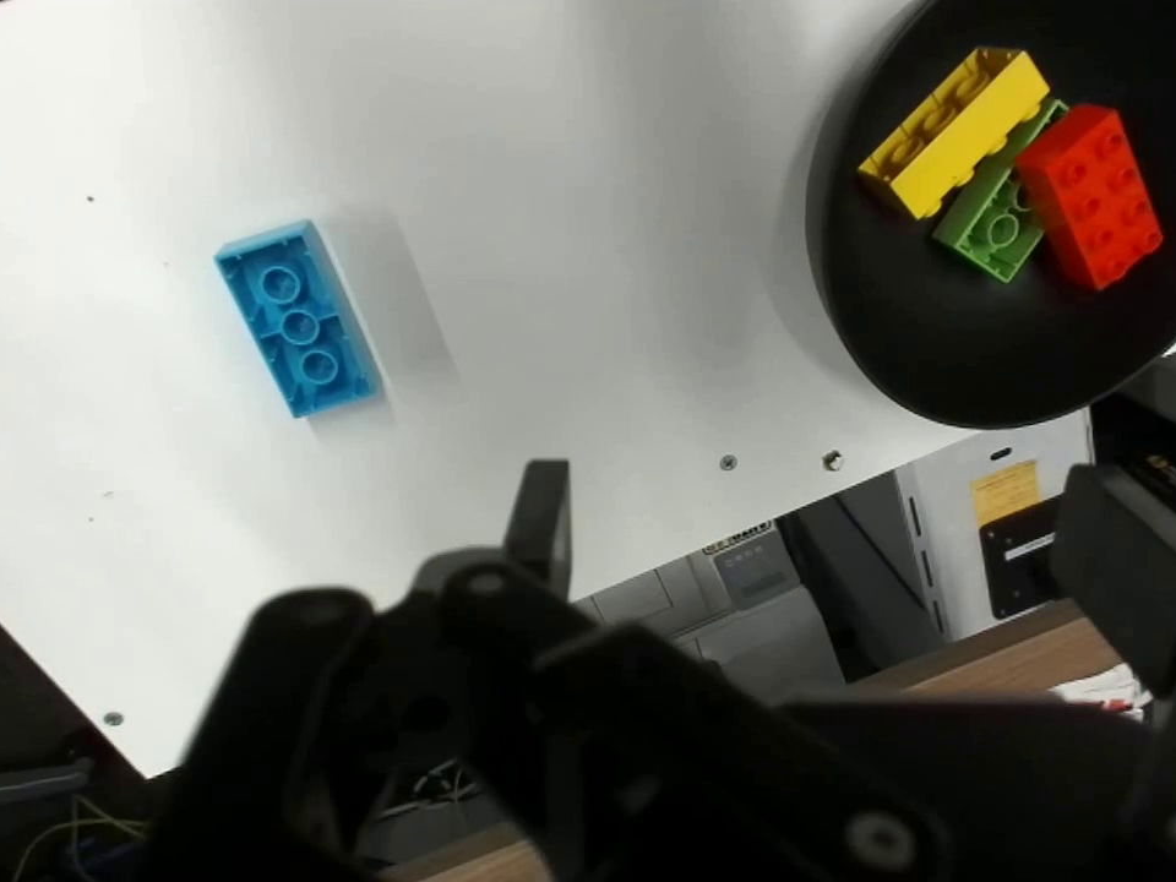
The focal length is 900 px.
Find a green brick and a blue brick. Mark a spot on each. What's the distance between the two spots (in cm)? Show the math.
Green brick: pixel (989, 228), depth ≈ 35.5 cm
Blue brick: pixel (276, 267), depth ≈ 31.7 cm
Gap across the image ≈ 26.7 cm
Depth gap = 35.5 - 31.7 = 3.8 cm
Total distance = √(gap across the image² + depth gap²) = √(26.7² + 3.8²) = 27.0 cm
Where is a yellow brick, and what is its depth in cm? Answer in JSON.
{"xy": [989, 96], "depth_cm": 32.7}
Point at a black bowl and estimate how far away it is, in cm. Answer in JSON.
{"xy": [989, 353], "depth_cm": 37.7}
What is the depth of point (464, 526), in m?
0.393
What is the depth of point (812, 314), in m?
0.382
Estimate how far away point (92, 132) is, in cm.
31.0
